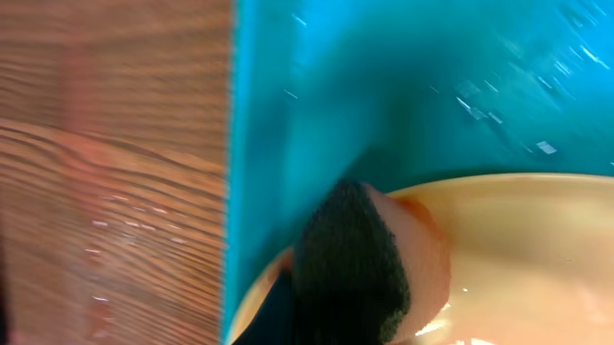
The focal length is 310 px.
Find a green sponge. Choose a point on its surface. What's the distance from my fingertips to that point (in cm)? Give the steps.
Where the fingertips would meet: at (304, 283), depth ≈ 9.5 cm
Green sponge: at (348, 272), depth ≈ 6.9 cm
Forward = object depth - fingertip depth = 6.9 - 9.5 = -2.6 cm
Right of the fingertips ≈ 1.0 cm
Down from the fingertips ≈ -1.2 cm
Total distance = sqrt(forward^2 + right^2 + down^2) = sqrt((-2.6)^2 + 1.0^2 + (-1.2)^2) = 3.0 cm
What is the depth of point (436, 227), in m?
0.096
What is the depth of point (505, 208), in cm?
8.9
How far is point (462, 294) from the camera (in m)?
0.098
